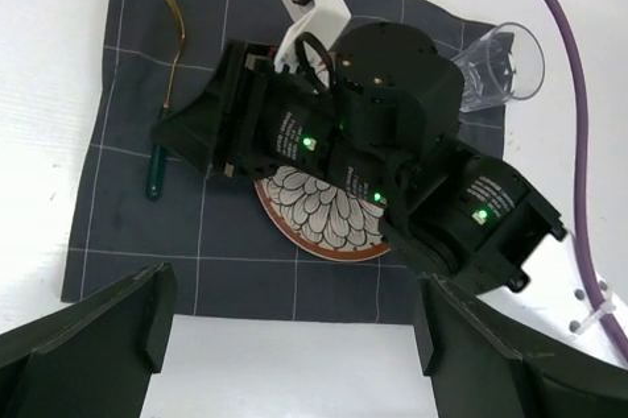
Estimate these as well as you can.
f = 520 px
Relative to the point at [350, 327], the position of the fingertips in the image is higher.
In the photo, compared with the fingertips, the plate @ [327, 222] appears higher.
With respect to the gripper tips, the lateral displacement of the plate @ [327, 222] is 2.0 centimeters to the right.
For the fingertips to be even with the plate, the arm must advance 25.4 centimeters.
